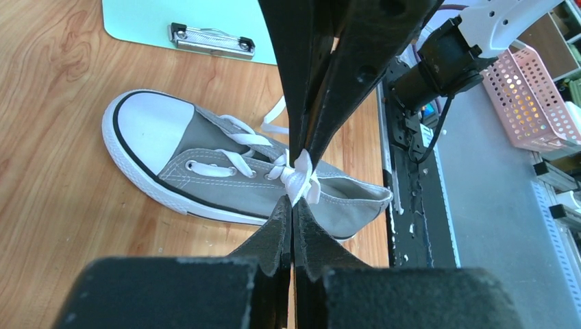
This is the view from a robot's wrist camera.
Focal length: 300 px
For a 100 mm opening, is the white toe cap narrow enough? Answer yes or no.
=> yes
Longest side of the silver clip — how long? A rough figure will do.
=> Roughly 97 mm at its longest.
Given the small grey sneaker and the mint-green clipboard, return the one closer to the camera.
=> The nearer one is the small grey sneaker.
The silver clip — depth? A rough figure will do.
=> It's about 335 mm away.
Work out how far the white toe cap is from the camera's viewpoint. A rough figure will do.
=> It's about 226 mm away.
